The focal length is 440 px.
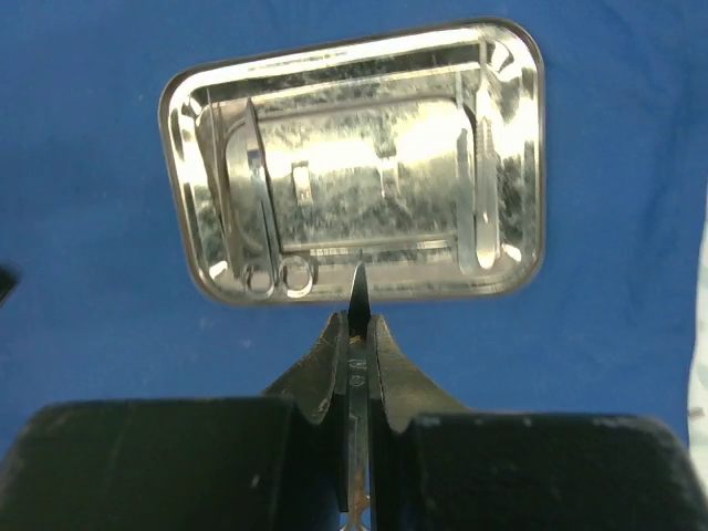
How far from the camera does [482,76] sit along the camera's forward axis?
25.9cm

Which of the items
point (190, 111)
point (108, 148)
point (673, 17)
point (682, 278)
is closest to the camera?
point (673, 17)

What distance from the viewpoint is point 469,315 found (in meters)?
0.299

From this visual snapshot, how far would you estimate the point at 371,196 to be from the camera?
292mm

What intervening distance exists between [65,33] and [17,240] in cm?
17.3

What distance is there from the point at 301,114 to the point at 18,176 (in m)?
0.245

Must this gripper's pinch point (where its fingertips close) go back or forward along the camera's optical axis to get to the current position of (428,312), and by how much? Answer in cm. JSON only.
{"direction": "forward", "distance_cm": 15.5}

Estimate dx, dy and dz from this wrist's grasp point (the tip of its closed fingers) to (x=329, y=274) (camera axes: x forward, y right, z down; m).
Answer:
(0.162, -0.023, -0.016)

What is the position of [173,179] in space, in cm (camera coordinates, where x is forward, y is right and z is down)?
(31.6, -13.9, -6.8)

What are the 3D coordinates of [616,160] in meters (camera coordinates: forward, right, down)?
(0.257, 0.152, -0.067)

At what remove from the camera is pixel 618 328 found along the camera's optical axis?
28.1cm

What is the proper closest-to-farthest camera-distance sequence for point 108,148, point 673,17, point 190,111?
point 673,17 → point 190,111 → point 108,148

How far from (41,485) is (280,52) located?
11.66 inches

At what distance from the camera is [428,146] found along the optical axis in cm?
27.6

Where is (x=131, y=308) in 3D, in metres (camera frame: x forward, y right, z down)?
(0.353, -0.190, 0.029)

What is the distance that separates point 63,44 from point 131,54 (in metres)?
0.055

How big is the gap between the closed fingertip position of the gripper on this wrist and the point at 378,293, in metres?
0.158

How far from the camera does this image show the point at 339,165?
0.291 meters

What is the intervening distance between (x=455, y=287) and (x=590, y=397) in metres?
0.120

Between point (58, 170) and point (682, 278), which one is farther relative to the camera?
point (58, 170)

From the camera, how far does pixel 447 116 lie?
0.885 feet

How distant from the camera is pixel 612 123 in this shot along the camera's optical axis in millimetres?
253

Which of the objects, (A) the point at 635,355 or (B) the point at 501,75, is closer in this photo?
(B) the point at 501,75

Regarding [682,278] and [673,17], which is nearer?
[673,17]

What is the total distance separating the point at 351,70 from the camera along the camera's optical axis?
27.3 cm

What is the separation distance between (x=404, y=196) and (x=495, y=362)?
13.1 cm

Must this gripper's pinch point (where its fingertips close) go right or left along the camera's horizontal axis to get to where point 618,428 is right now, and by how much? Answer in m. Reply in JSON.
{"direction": "right", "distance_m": 0.021}
